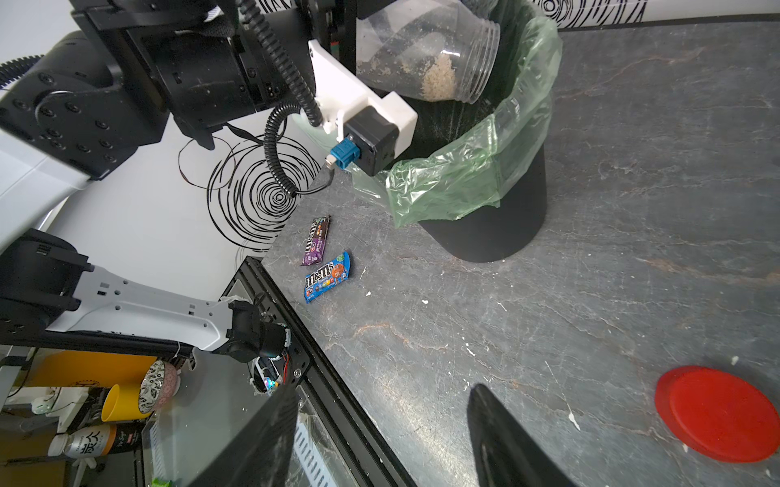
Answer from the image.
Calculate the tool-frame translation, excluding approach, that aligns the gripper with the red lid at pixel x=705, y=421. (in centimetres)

right by 27.7 cm, down by 14.5 cm

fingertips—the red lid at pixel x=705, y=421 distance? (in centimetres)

32.4 cm

